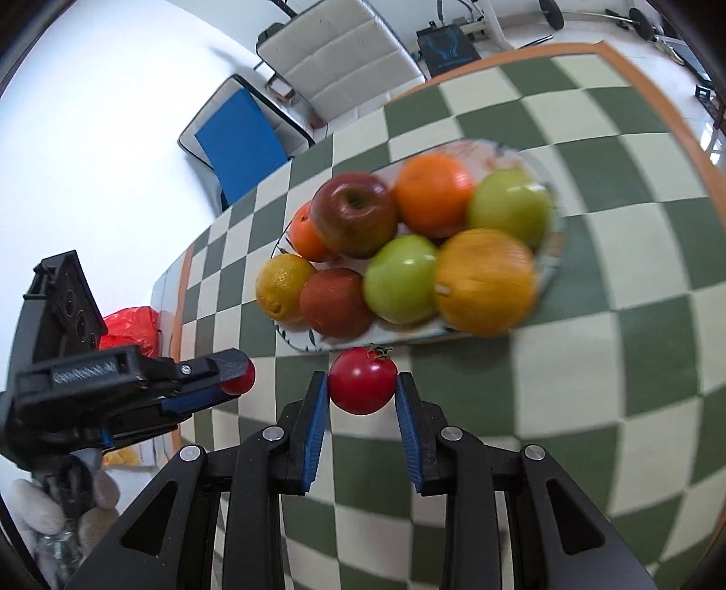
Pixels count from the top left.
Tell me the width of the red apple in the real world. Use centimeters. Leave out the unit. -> 5.7
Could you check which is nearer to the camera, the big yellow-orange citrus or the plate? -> big yellow-orange citrus
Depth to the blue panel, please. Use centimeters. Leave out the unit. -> 76.2
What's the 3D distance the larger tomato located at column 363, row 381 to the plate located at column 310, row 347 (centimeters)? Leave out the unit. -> 13.0
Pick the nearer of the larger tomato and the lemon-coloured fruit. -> larger tomato
